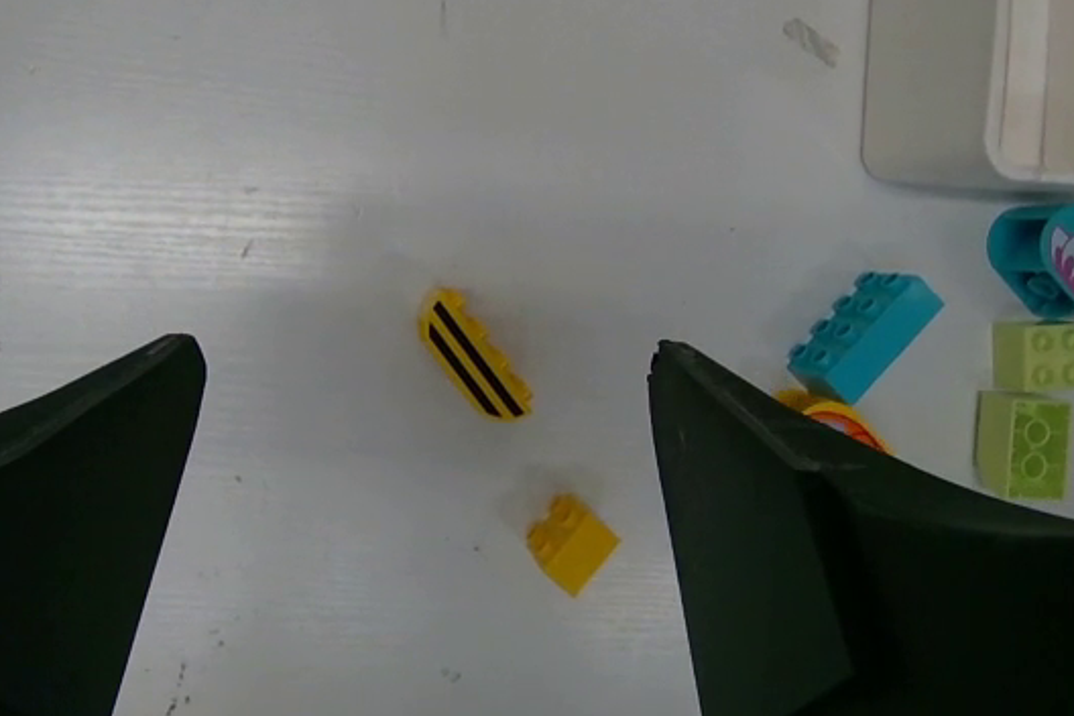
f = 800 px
**Question:** If the green brick at (1022, 444) got shoved toward the small yellow lego at (570, 544), would it move to the right from the camera's view?
**Answer:** no

**Question:** Would 'it's to the left of the small yellow lego at (570, 544)' be a correct hint for locating the green brick at (1022, 444) in this photo?
**Answer:** no

